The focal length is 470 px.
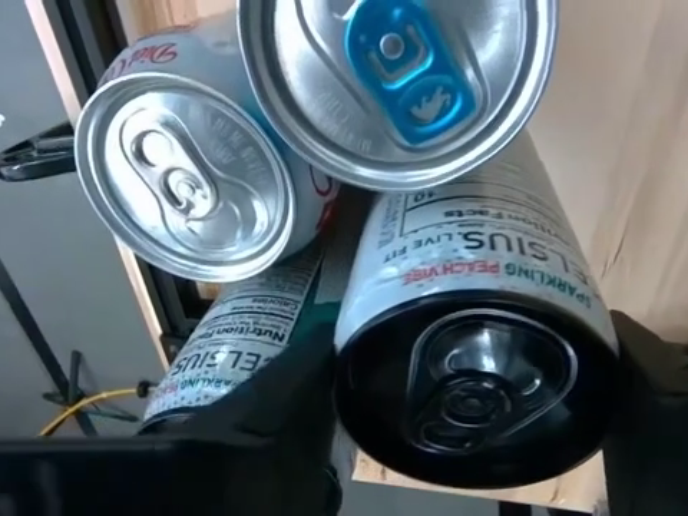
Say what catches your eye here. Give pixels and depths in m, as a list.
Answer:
- white black-topped can (478,344): 0.078 m

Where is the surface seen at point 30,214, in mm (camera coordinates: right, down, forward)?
(-940, -132, 1482)

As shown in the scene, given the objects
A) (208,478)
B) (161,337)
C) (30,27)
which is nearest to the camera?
(208,478)

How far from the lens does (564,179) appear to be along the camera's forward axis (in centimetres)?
21.4

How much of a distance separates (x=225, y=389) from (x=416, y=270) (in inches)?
2.28

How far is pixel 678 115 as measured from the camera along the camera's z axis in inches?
7.36

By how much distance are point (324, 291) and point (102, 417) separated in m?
2.268

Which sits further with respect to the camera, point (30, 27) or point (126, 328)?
point (126, 328)

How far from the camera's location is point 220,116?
10.3 centimetres

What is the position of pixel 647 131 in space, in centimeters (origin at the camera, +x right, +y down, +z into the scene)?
(13.4, -5.6, 19.3)

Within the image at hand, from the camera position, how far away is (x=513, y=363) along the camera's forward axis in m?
0.078

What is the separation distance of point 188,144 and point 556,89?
0.160m

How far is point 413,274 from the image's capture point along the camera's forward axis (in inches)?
3.20

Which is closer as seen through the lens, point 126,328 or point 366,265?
point 366,265

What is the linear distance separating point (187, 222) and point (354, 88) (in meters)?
0.061

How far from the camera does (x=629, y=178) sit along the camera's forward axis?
0.675ft

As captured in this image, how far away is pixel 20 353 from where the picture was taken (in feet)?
6.247

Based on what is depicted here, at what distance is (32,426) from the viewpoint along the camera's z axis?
2.222 meters
